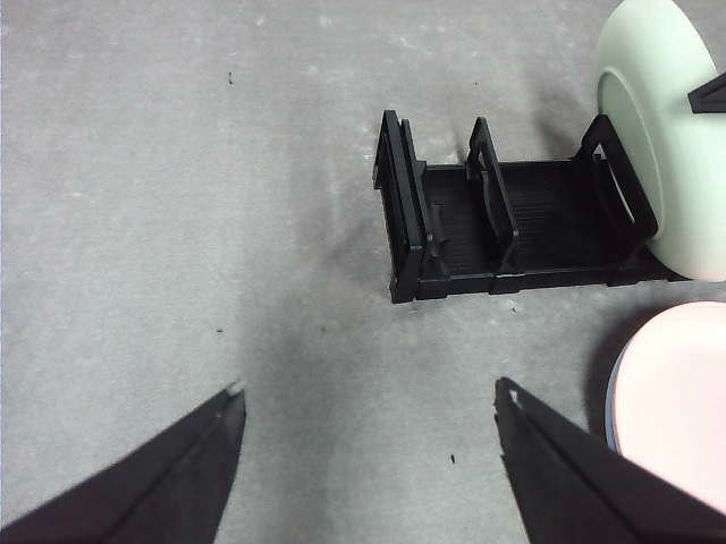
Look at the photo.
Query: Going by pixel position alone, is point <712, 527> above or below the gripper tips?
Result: Below
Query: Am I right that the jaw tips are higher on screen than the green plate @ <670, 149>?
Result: No
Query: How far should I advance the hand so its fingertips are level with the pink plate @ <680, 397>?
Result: Around 207 millimeters
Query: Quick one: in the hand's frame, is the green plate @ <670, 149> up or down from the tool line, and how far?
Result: Up: 34 millimeters
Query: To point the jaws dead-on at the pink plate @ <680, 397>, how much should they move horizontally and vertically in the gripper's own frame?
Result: Right: 217 millimeters / down: 140 millimeters
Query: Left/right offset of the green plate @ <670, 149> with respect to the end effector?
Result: Right: 169 millimeters
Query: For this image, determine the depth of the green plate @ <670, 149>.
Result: Around 295 millimeters
